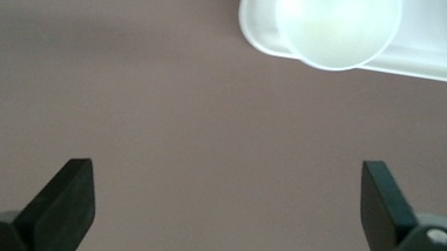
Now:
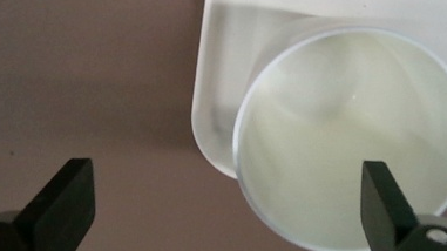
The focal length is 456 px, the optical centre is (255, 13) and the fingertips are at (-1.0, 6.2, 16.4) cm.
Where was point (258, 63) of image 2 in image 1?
out of view
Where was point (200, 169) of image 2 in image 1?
[243, 50]
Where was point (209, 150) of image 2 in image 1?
[249, 35]
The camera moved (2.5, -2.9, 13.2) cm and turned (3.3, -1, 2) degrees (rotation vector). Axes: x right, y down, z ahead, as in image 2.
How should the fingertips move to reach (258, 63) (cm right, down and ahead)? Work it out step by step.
Same point in image 1: out of view, so can't triangulate
Estimated depth ≈ 20.6 cm
Right of the camera = (x - centre x) * depth / focal length = (258 - 255) * 20.6 / 456 = 0.1 cm
Down from the camera = (y - centre y) * depth / focal length = (63 - 13) * 20.6 / 456 = 2.3 cm
From the fingertips = (right, down, depth) - fingertips = (0.1, 2.3, 20.6) - (-1.0, 6.2, 16.4) = (1.1, -3.9, 4.2) cm
Would the fingertips close on that exact spot? no
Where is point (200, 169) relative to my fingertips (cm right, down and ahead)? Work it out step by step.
Same point in image 1: (243, 50)
Lens distortion: small
Corrected for the turn = (243, 50) rotated by (-3.3, 1, -2) degrees = (253, 77)
Shift in y = 77 - 169 = -92 px
Pixels from centre = 77 - 13 = 64 px
Depth = (focal length * move down - pixels from centre * move ahead) / shift = (456 * (-2.9) - 64 * 13.2) / (-92) = (-1322.4 - 844.8) / (-92) = -2167.2 / (-92) = 23.6 cm
Right of the camera = (x - centre x) * depth / focal length = (200 - 255) * 23.6 / 456 = -2.8 cm
Down from the camera = (y - centre y) * depth / focal length = (169 - 13) * 23.6 / 456 = 8.1 cm
From the fingertips = (right, down, depth) - fingertips = (-2.8, 8.1, 23.6) - (-1.0, 6.2, 16.4) = (-1.8, 1.9, 7.2) cm
Would the fingertips close on that exact spot? no
